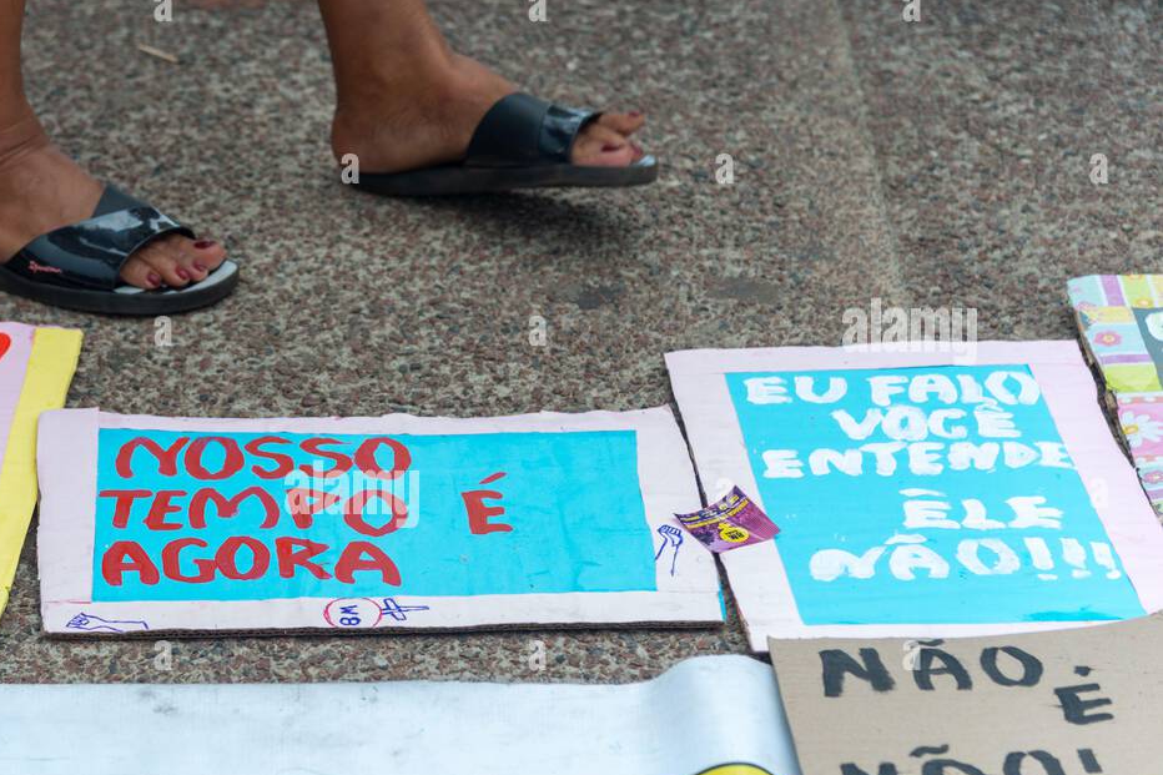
Query: From the camera, how far is the black flip-flop at [74, 262] in meters?
Result: 1.72
Query: What is the real-world size of the cardboard sign at [363, 526] at its longest in meters?
Result: 0.41
Query: How far into the scene is the rubber sandal sole at [54, 293], counting from the camera in meters?
Result: 1.73
